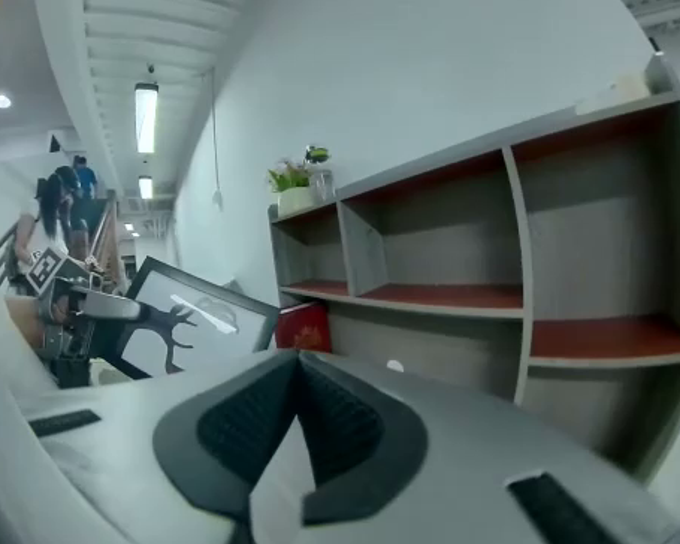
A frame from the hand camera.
Give me the range from the camera to the spot at pixel <141, 106>. Round it.

106 cm.

Which object lies further away from the lens, the spot at pixel <447, 73> or the spot at pixel <189, 153>?

The spot at pixel <189, 153>.

How far is the spot at pixel <437, 62> from where the picture was taken? Round it.

35 cm.

Can you tell if the spot at pixel <266, 165> is more than 210 cm away from the camera?

No.

